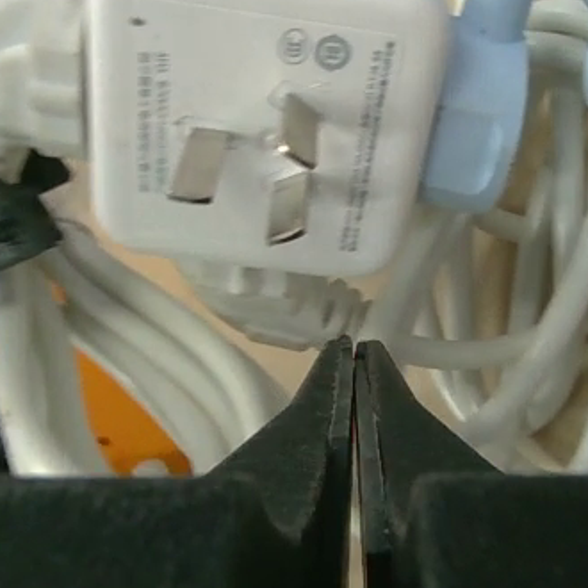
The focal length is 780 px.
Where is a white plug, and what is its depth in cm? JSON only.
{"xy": [264, 11], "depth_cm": 11.7}
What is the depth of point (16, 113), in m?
0.136
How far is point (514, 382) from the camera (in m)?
0.168
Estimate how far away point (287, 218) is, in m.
0.137
